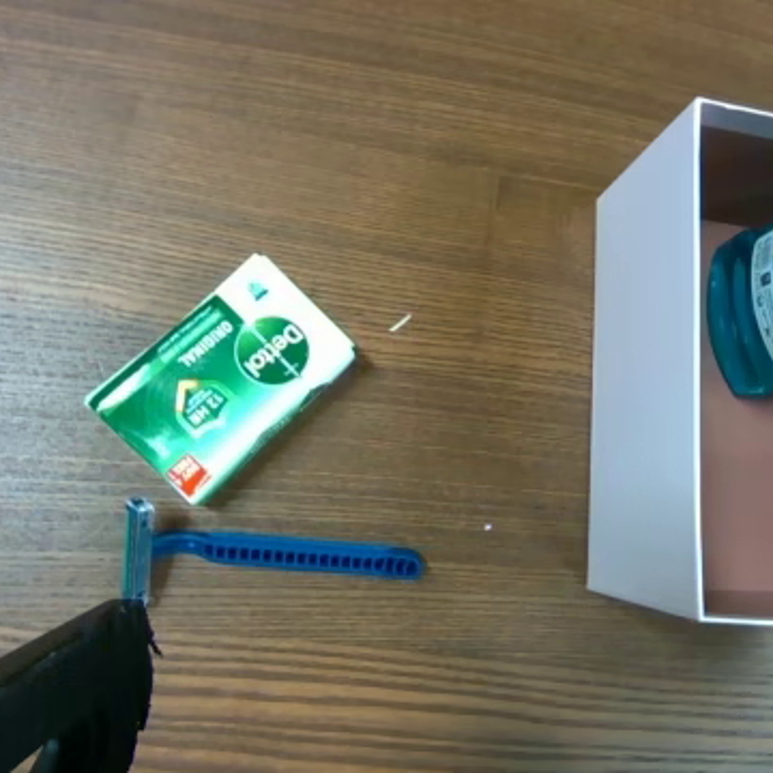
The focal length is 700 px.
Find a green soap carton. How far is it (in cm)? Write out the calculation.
Location: (222, 383)
Edges: (141, 453), (307, 298)
Apparent span = √((307 − 141)² + (453 − 298)²) = 227 px
Physical span ≈ 8.4 cm
Depth = focal length × physical span / apparent span = 700 × 8.4 / 227 = 25.9 cm
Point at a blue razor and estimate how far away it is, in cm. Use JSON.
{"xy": [241, 548], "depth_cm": 27.6}
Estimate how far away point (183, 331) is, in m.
0.26
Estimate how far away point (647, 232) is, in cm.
28.5
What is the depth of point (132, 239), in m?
0.29
